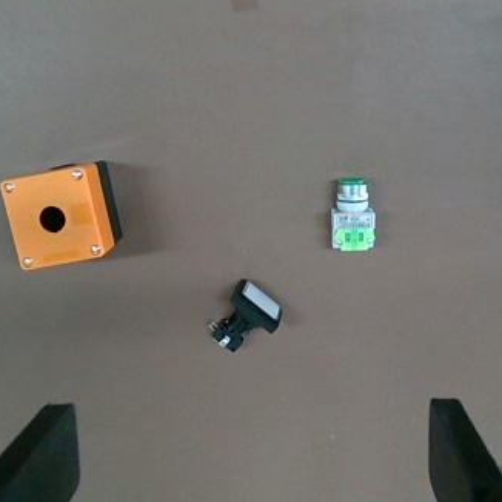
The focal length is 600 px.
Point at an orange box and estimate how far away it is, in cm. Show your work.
Pixel: (62, 213)
Edge pixels: (11, 227), (114, 205)
Apparent size = √((114 - 11)² + (227 - 205)²) = 105 px
Real size ≈ 8.4 cm
Depth = focal length · real size / apparent size = 600 · 8.4 / 105 = 48.0 cm
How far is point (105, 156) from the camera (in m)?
0.54
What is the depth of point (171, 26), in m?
0.53
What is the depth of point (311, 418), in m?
0.59
